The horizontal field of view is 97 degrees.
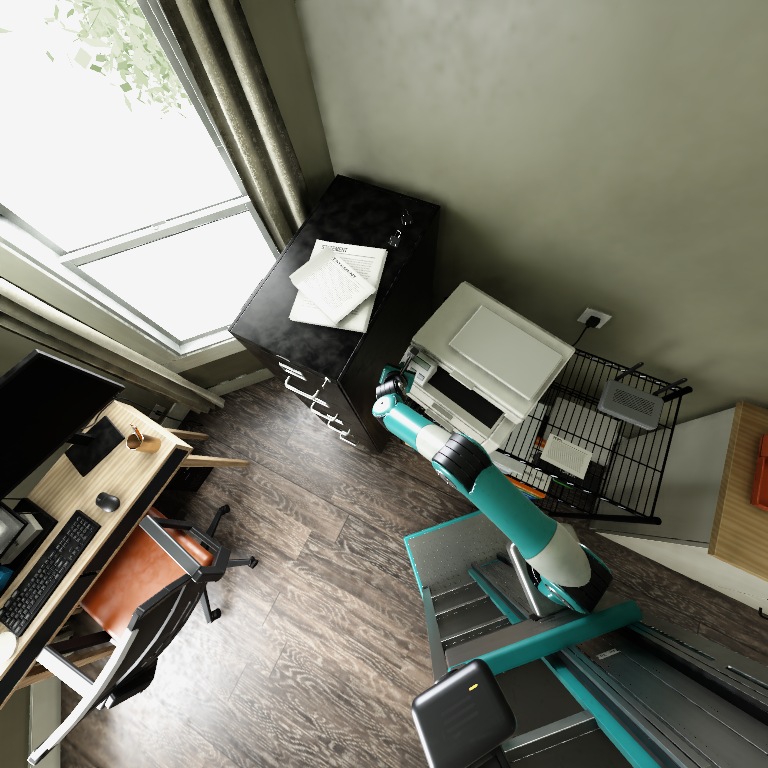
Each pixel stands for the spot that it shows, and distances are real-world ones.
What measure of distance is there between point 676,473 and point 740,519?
1.035 ft

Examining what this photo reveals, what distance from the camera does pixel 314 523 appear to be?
202.2 cm

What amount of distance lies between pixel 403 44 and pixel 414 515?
1.979 m

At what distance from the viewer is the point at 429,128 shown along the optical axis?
90.4 centimetres

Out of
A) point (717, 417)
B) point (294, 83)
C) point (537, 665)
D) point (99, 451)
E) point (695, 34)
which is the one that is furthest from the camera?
point (99, 451)

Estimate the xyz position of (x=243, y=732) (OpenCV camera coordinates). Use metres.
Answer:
(-0.711, 1.765, 1.711)

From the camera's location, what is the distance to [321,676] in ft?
5.792

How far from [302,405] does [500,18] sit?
78.47 inches

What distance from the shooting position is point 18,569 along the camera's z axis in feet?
4.314

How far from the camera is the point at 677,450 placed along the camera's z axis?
1474mm

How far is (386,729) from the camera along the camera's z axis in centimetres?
167.3

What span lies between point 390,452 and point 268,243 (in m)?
1.351

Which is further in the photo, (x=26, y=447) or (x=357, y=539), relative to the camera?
(x=357, y=539)

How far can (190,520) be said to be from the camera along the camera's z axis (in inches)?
81.96

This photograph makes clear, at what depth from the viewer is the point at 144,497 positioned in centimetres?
143.9

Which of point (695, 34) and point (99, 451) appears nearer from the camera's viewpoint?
point (695, 34)

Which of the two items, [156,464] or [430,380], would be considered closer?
[430,380]

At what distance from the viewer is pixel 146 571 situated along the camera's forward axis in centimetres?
151.3

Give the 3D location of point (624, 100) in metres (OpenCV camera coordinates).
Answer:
(0.481, -0.567, 0.676)

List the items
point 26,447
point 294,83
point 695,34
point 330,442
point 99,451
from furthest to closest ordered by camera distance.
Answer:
1. point 330,442
2. point 99,451
3. point 26,447
4. point 294,83
5. point 695,34

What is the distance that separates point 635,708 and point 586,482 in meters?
1.097

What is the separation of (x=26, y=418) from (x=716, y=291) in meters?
2.192

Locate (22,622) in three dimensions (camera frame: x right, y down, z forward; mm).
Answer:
(-1332, 879, 1246)
